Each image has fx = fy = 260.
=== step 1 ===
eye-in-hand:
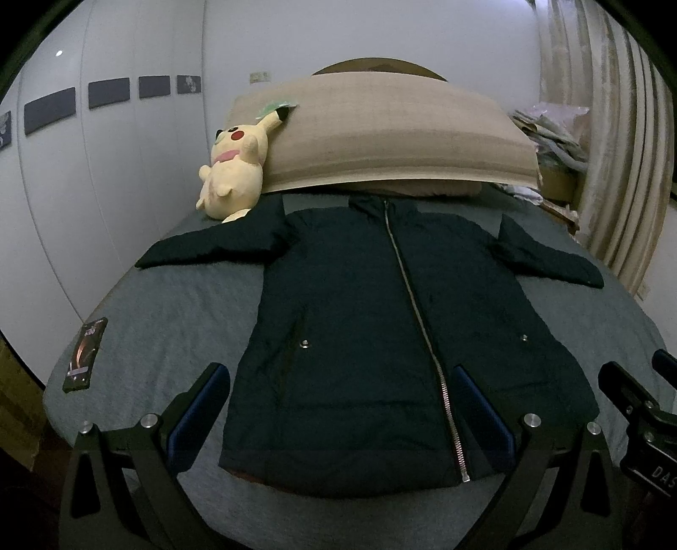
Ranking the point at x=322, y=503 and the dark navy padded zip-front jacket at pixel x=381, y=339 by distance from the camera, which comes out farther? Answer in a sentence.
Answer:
The dark navy padded zip-front jacket at pixel x=381, y=339 is more distant.
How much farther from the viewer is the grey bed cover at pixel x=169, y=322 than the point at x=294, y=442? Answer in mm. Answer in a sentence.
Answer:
The grey bed cover at pixel x=169, y=322 sits 108 millimeters further back.
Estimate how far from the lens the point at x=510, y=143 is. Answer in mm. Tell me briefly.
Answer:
Around 613 millimeters.
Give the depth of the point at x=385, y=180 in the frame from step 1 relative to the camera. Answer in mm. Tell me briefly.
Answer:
It's 727 millimeters away.
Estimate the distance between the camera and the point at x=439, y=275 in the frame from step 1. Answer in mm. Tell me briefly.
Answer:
428 millimeters.
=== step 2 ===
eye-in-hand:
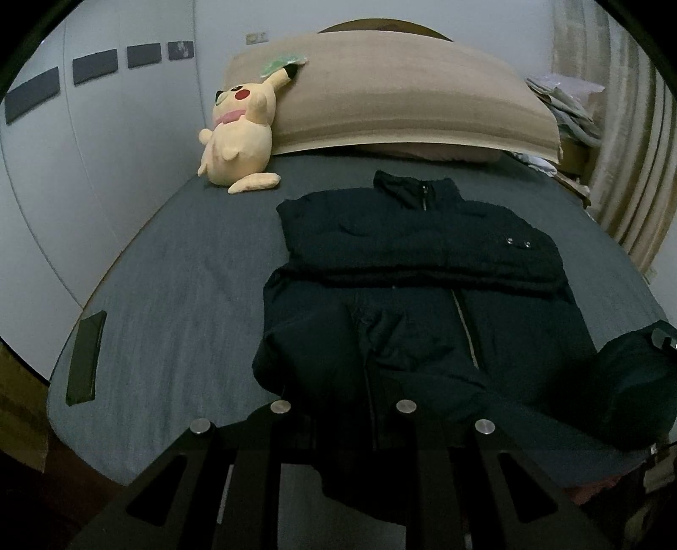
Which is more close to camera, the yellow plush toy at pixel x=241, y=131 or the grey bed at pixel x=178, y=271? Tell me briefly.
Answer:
I'd say the grey bed.
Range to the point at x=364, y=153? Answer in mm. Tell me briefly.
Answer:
I'd say 638 millimeters.
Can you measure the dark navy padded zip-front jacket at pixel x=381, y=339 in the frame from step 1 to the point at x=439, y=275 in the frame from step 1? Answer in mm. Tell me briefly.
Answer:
Roughly 180 millimeters in a straight line.
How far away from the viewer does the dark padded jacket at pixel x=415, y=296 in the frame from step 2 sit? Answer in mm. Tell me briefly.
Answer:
That's 265 millimeters.
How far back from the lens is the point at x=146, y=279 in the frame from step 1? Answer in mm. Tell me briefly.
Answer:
Roughly 403 millimeters from the viewpoint.
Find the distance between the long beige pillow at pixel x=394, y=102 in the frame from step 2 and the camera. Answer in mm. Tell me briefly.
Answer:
Its depth is about 497 millimeters.
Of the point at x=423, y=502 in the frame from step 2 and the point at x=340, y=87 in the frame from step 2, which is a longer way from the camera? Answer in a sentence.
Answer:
The point at x=340, y=87 in the frame from step 2 is further away.
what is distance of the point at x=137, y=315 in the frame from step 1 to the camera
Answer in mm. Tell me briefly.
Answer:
Looks like 328 millimeters.
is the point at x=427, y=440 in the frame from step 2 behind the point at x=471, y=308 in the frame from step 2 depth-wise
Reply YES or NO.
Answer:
NO
